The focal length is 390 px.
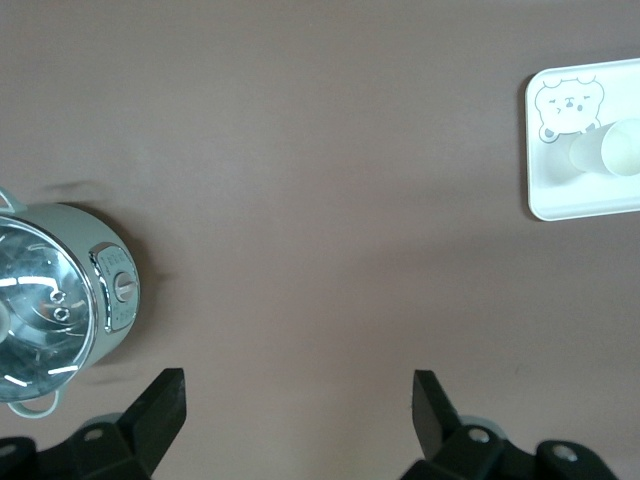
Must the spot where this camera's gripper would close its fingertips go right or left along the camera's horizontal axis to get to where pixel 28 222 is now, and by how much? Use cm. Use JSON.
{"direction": "left", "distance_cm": 34.1}

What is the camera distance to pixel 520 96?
1.876ft

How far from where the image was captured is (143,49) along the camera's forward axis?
0.552 metres

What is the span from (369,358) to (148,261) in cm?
38.3

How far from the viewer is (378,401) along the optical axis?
643 millimetres

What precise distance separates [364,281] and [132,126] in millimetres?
419

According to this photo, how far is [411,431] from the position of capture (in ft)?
2.140

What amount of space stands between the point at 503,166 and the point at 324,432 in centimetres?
51.8

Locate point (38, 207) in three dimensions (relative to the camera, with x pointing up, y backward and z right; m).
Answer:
(0.050, -0.522, -0.387)

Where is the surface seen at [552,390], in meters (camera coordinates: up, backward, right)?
(-0.246, -0.645, 0.385)

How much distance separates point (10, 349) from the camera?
512 mm

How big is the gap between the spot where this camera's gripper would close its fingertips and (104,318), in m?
0.427

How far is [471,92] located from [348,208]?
249mm

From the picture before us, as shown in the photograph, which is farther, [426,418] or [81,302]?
[81,302]

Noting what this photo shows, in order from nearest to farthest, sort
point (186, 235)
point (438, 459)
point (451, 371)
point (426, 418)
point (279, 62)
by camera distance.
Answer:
point (438, 459), point (426, 418), point (279, 62), point (186, 235), point (451, 371)

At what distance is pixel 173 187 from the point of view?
1.914 feet

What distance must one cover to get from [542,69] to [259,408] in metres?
0.687

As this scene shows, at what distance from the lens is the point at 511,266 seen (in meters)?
0.612

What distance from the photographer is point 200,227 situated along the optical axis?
59.4 centimetres

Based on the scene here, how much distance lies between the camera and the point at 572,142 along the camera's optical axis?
0.582 m

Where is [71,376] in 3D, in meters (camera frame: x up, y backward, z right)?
(-0.168, -0.489, -0.321)

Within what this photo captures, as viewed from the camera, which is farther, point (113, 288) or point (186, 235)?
point (186, 235)

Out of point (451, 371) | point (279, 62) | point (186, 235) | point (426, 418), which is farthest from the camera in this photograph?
point (451, 371)

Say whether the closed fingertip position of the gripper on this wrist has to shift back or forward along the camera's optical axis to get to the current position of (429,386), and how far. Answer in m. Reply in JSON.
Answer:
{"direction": "back", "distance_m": 0.030}

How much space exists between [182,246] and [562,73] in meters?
0.624

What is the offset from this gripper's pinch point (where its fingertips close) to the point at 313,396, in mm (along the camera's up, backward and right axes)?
(-190, -476, -6)

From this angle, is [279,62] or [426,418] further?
[279,62]
